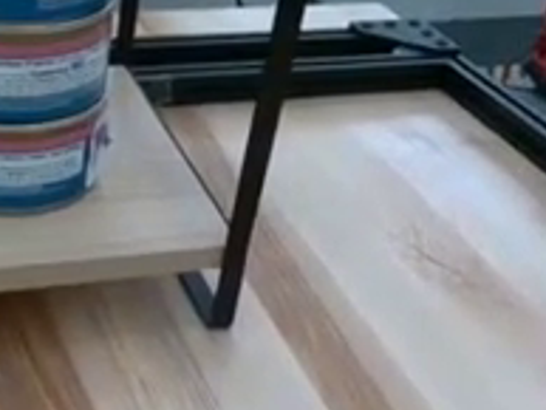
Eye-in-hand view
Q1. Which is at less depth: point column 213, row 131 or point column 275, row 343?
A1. Point column 275, row 343 is the nearer one.

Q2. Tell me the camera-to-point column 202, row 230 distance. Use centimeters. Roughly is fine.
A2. Roughly 40 centimeters.

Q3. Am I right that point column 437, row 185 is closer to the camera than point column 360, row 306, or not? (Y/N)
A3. N

